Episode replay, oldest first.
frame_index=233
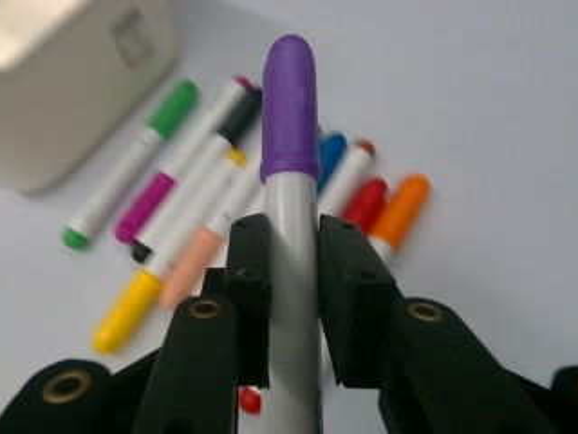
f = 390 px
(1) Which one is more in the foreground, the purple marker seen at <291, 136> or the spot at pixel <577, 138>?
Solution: The purple marker seen at <291, 136>
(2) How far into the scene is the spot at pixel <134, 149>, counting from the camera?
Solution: Approximately 24.3 cm
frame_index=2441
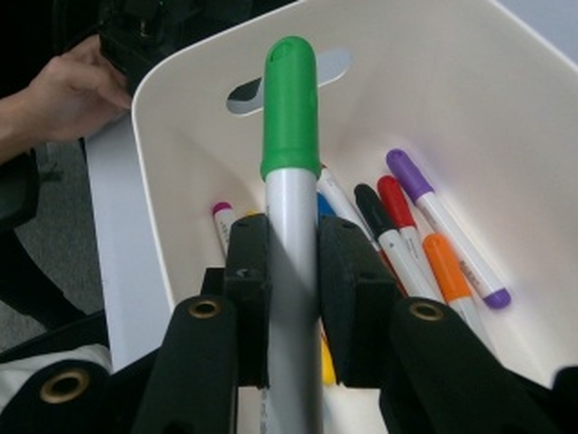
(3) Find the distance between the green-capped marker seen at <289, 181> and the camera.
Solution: Approximately 11.1 cm
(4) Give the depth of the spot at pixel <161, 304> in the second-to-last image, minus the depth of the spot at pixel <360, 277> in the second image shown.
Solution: 12.4 cm
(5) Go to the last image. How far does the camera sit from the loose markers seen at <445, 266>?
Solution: Approximately 26.2 cm
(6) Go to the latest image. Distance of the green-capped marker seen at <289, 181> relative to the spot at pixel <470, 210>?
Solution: Approximately 21.3 cm
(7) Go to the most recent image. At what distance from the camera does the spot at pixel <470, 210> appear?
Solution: Approximately 28.3 cm
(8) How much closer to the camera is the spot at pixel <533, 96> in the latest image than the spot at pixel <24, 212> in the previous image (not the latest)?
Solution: 4.7 cm
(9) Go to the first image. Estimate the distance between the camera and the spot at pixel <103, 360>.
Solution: Approximately 19.9 cm
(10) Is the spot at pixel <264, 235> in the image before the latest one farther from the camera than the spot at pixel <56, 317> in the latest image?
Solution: No
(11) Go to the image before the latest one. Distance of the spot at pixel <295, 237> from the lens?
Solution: Approximately 9.6 cm
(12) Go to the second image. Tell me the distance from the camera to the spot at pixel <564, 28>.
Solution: Approximately 38.0 cm
